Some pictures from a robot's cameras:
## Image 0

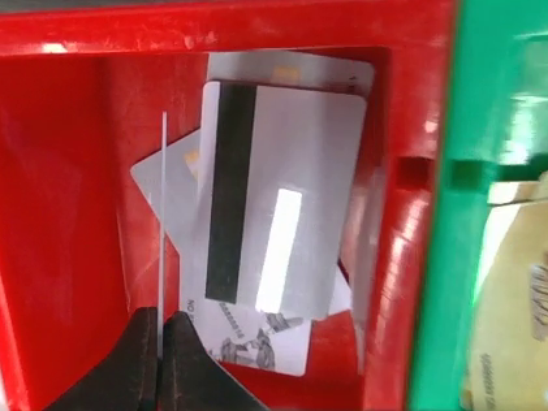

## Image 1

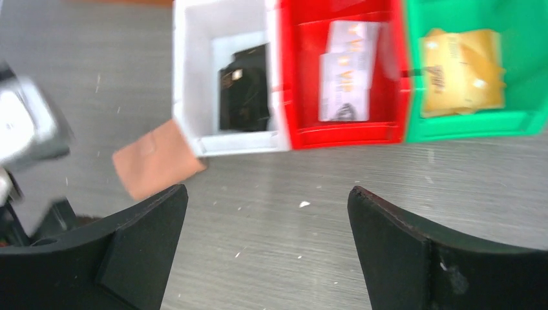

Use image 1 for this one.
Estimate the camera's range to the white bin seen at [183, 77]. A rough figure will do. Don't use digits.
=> thirty-one centimetres
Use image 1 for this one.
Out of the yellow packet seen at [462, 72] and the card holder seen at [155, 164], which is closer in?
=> the yellow packet
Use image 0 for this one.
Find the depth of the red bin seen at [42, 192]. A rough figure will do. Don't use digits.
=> seventeen centimetres
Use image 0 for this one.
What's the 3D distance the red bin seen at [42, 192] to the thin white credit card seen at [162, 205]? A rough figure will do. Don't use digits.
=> six centimetres
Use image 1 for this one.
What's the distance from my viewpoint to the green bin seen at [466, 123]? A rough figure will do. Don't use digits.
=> twenty-seven centimetres
